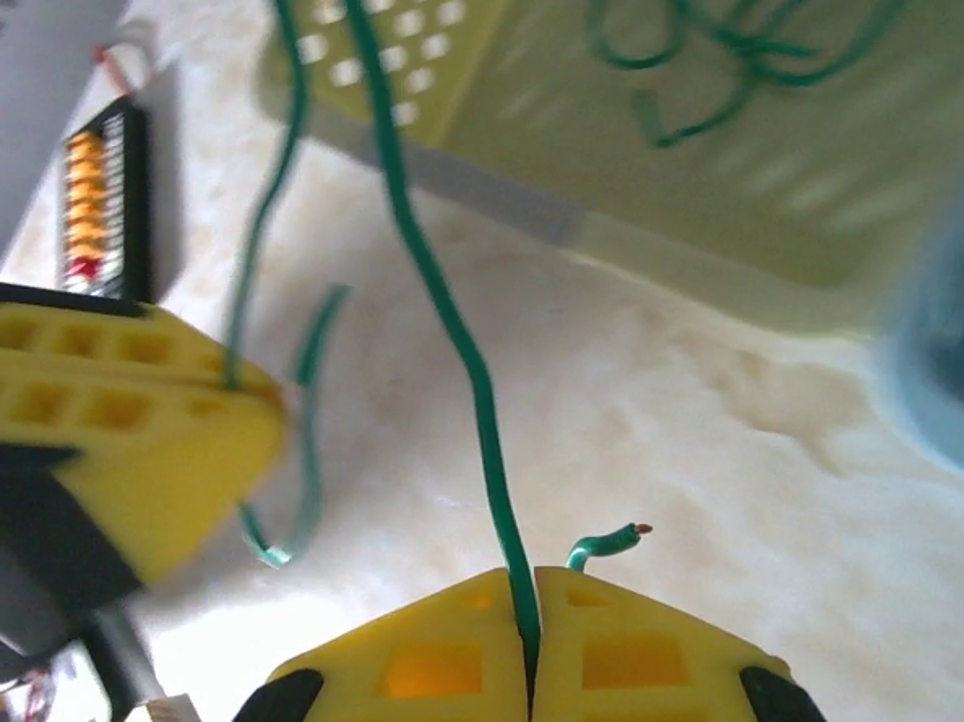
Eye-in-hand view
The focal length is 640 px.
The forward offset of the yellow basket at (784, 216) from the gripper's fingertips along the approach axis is 130 millimetres.
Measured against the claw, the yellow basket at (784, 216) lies right.
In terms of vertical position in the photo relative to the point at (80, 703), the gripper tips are further up.
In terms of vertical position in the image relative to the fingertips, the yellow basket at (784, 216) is further up.
